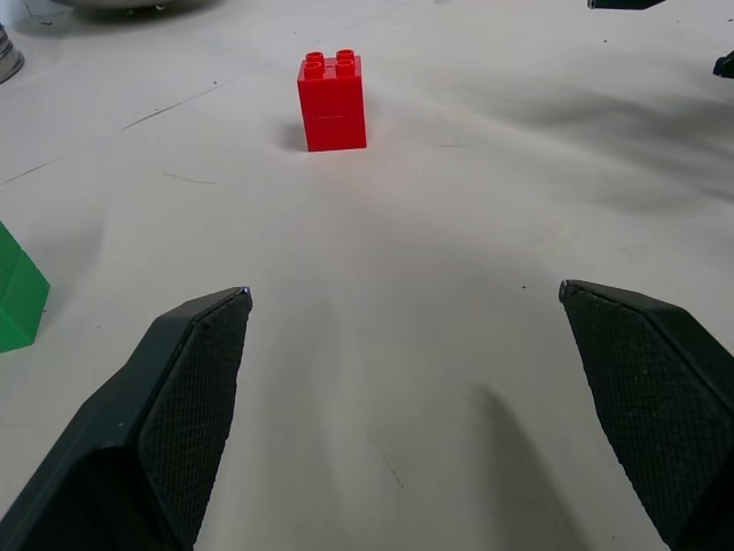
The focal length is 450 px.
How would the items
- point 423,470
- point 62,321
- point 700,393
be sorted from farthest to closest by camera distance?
point 62,321 → point 423,470 → point 700,393

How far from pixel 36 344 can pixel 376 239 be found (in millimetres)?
131

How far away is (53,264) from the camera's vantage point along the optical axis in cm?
19.1

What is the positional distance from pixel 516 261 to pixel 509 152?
85 mm

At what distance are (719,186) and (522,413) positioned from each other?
0.15m

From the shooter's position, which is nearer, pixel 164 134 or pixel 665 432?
pixel 665 432

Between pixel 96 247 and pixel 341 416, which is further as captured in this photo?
pixel 96 247

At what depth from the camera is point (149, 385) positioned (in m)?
0.06

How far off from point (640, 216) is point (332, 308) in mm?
132

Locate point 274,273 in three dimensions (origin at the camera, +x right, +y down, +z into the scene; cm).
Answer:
(-3.6, -0.1, 17.5)

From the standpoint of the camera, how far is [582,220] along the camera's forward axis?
7.27 inches

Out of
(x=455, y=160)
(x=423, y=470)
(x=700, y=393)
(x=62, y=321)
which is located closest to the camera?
(x=700, y=393)

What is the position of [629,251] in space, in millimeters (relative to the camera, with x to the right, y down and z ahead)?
(99, -10, 169)

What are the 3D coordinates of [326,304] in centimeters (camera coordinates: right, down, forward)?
(-1.4, 1.0, 16.0)

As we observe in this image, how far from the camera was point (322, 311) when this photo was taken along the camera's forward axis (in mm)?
158

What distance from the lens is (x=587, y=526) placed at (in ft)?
0.33

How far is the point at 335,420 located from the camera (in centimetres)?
12.7

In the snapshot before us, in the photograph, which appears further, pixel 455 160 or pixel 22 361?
pixel 455 160

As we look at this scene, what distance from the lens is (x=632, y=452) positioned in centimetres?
7.6

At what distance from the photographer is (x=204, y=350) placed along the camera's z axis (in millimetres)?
75

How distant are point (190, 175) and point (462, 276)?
15.6cm

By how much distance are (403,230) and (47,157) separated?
0.22 meters

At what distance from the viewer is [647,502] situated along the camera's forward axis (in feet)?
0.24
